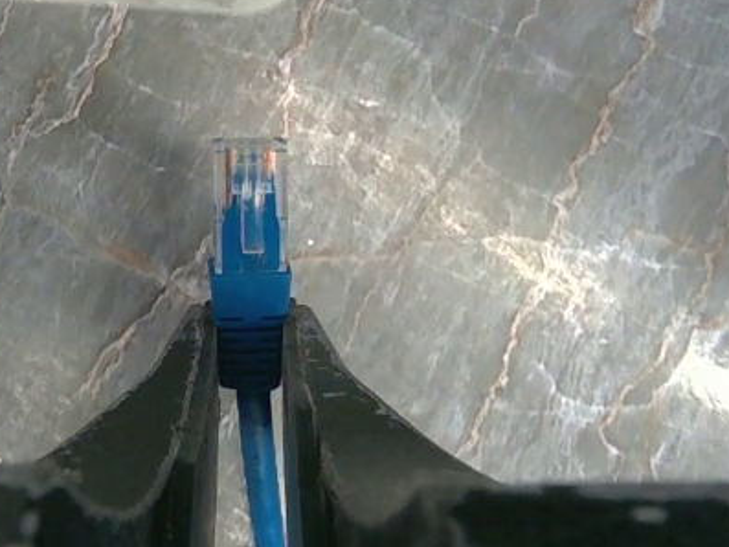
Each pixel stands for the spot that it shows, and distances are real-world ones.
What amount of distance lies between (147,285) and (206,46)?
1.99 inches

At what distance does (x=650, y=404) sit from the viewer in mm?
195

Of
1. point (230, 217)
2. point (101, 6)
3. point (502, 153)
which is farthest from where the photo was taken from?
point (502, 153)

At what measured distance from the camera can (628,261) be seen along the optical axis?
188mm

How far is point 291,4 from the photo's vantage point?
0.160 meters

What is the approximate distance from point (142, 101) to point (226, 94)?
0.057 feet

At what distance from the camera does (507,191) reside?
0.178 m

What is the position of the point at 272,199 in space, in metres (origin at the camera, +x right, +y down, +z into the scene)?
(-0.015, -0.012, 0.129)

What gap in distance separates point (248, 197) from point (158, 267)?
1.66 inches

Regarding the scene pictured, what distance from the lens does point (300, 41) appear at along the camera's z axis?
0.162 metres

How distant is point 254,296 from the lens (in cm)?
13.1

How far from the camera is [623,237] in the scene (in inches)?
7.34

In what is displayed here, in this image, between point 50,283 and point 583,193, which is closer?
point 50,283

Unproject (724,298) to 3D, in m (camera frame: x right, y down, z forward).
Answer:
(0.082, 0.005, 0.195)

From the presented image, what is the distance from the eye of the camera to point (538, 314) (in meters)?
0.184

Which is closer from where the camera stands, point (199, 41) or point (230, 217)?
point (230, 217)

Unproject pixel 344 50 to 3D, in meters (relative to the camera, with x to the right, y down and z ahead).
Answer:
(-0.005, -0.046, 0.164)

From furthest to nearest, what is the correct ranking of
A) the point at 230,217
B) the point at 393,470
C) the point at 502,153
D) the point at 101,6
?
the point at 502,153 > the point at 101,6 > the point at 230,217 > the point at 393,470

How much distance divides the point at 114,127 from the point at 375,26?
0.190 ft

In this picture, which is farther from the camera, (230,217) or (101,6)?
(101,6)

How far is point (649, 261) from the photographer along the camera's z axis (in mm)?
189

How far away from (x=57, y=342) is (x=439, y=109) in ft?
0.308

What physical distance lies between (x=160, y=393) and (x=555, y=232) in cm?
11.0
